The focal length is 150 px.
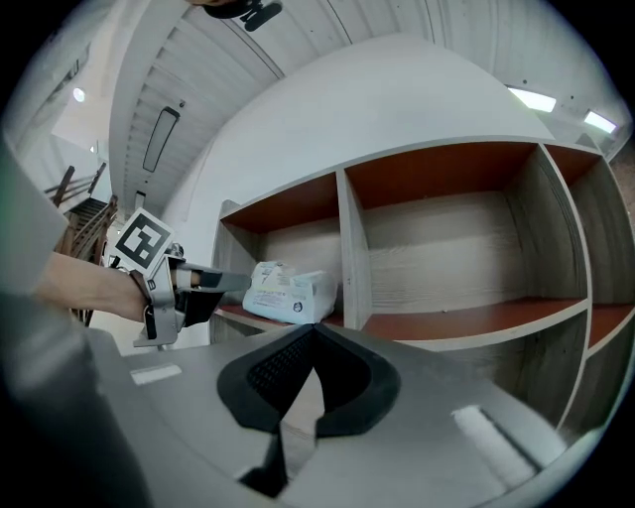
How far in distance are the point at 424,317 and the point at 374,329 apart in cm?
9.0

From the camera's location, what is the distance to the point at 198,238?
701 millimetres

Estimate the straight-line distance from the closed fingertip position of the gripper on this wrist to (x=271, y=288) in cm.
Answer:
13.2

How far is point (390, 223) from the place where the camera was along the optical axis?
10.40 inches

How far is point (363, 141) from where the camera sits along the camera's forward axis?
1.067 ft

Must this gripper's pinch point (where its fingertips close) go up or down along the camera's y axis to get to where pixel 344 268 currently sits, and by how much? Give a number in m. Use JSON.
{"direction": "up", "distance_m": 0.036}

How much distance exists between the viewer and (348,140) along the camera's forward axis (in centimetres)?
34.7

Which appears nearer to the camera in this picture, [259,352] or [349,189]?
[259,352]

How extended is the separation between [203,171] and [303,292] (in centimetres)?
147.8

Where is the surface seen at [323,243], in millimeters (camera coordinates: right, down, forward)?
(14, -20, 325)

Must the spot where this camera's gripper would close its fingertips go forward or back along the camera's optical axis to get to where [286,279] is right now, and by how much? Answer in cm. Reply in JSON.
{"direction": "forward", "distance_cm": 11.1}

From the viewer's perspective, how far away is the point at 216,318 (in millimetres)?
285

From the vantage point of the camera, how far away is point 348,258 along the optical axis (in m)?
0.155

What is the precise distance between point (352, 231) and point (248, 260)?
32.0 cm

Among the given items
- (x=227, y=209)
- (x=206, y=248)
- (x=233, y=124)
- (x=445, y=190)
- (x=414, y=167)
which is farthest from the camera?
(x=233, y=124)

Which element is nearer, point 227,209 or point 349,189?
point 349,189

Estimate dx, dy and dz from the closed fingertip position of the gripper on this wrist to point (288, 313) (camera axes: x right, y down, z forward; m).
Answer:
(-0.033, 0.029, 0.087)

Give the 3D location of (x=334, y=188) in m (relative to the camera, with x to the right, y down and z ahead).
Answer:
(0.027, -0.102, 0.225)

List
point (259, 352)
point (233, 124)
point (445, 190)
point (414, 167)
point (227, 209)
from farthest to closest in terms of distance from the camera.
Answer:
point (233, 124) > point (227, 209) > point (445, 190) > point (414, 167) > point (259, 352)

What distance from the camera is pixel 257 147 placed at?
1.927 feet

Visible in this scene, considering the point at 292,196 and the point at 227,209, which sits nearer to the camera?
the point at 292,196

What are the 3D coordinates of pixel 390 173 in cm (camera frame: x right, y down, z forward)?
(10.3, -11.2, 18.5)

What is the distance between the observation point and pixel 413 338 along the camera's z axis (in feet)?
0.373

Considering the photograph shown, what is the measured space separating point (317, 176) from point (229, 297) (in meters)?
0.326

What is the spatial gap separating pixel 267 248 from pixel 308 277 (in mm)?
241

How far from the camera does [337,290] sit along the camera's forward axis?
287mm

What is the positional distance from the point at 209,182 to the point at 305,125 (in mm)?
769
